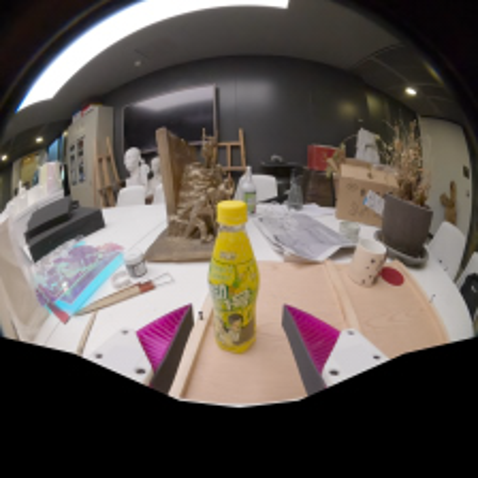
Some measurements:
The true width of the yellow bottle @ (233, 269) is 55mm.
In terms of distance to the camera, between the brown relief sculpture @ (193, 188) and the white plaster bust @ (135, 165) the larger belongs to the white plaster bust.
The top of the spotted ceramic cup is 94mm above the work surface.
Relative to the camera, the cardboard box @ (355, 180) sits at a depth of 714mm.
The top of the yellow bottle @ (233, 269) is 228mm above the work surface.
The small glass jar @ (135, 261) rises 64mm from the work surface.
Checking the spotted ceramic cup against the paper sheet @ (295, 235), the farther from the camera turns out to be the paper sheet.
